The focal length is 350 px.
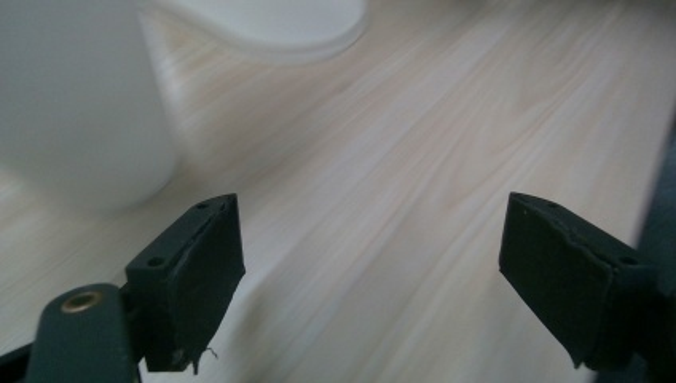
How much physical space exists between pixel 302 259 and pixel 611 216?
143 millimetres

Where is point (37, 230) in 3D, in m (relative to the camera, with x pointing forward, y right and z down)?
(0.130, -0.113, 0.015)

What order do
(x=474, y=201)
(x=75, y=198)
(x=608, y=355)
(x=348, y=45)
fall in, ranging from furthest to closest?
(x=348, y=45) → (x=474, y=201) → (x=75, y=198) → (x=608, y=355)

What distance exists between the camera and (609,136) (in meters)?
0.190

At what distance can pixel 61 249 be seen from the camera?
0.415 ft

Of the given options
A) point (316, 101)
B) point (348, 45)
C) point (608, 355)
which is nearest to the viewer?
point (608, 355)

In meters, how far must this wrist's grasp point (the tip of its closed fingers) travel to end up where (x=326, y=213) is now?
0.037

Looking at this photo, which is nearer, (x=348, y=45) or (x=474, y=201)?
(x=474, y=201)

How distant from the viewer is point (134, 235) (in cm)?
13.2

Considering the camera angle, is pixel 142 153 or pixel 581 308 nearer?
pixel 581 308

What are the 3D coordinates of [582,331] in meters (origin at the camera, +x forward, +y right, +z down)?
(0.067, 0.048, 0.028)

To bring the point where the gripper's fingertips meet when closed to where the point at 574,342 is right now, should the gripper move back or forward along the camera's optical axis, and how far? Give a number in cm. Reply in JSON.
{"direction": "back", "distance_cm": 4.3}

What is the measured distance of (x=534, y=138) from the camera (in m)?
0.184

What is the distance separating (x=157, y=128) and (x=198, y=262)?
0.291ft

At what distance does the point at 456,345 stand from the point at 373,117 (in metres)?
0.113

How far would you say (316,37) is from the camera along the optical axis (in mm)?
196

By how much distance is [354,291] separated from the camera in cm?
12.9

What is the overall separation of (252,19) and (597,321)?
0.669 ft

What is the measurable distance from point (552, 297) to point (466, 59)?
18.2cm

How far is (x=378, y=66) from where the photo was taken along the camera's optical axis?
20.5cm

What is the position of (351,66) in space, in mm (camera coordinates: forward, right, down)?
(202, 9, -73)

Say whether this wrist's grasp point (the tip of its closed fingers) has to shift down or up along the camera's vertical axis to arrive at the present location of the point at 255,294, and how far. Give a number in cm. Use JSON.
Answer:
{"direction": "down", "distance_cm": 3.1}

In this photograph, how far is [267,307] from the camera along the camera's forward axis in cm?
12.2

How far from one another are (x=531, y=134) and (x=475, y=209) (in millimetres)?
66

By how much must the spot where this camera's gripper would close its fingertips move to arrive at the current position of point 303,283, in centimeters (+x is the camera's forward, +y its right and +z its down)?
(1.6, -2.3, 2.8)

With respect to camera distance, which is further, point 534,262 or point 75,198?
point 75,198

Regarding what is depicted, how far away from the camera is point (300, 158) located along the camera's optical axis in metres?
0.161
